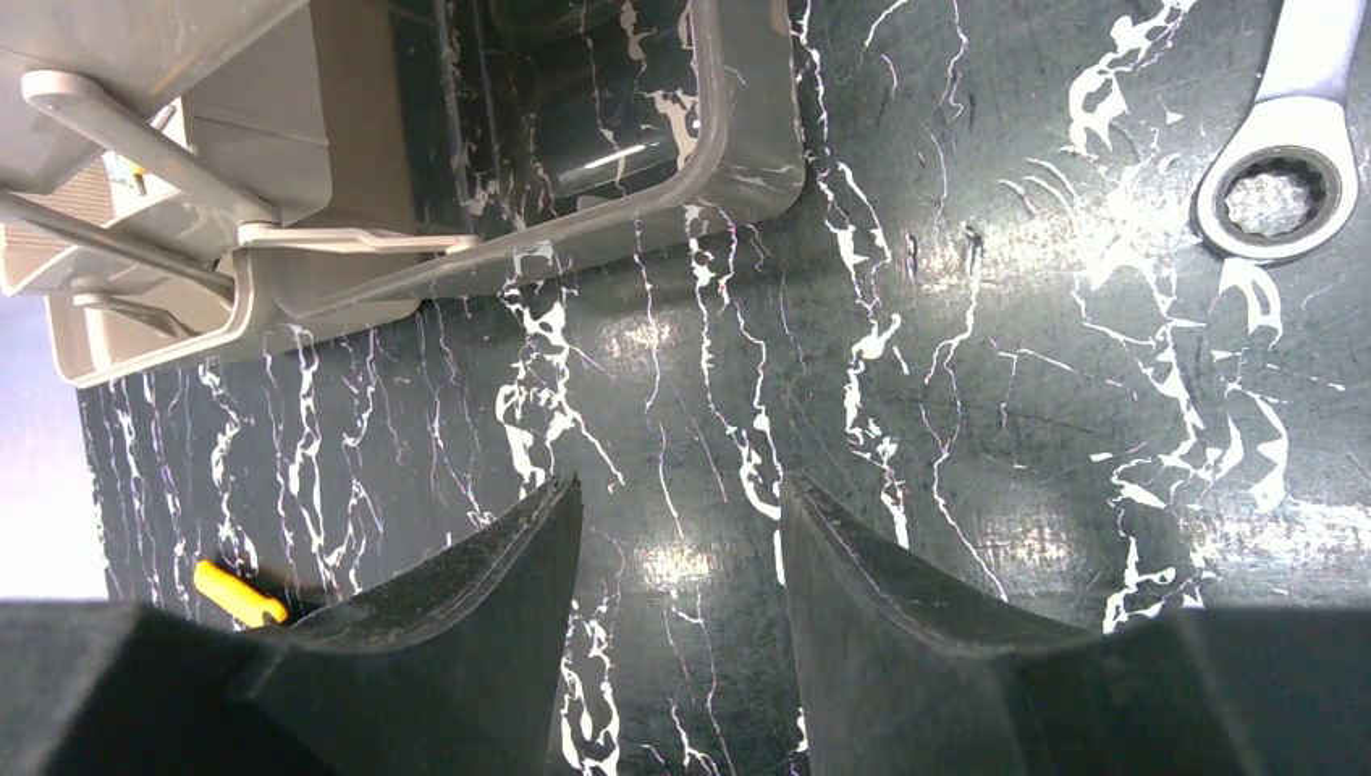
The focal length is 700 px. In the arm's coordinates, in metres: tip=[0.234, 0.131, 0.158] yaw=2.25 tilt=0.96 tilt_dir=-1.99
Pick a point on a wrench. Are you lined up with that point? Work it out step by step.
Wrench: pixel (1292, 133)
Where the gripper would land, going straight down: (867, 423)
Gap right in the image: about 0.124 m
Gap up in the image: about 0.089 m
Image right, in the arm's axes = (cos(yaw), sin(yaw)) = (cos(2.25), sin(2.25)) = (-0.628, 0.778)
Image up, in the arm's axes = (-sin(yaw), cos(yaw)) = (-0.778, -0.628)
Move = gap right * image right + gap up * image up = 0.124 * (-0.628, 0.778) + 0.089 * (-0.778, -0.628) = (-0.147, 0.041) m
Goal = tip + move = (0.234, 0.131) + (-0.147, 0.041) = (0.087, 0.172) m
Length of the move = sqrt((-0.147)^2 + 0.041^2) = 0.153 m
Lined up (within 0.02 m)? 0.153 >= 0.02, so no
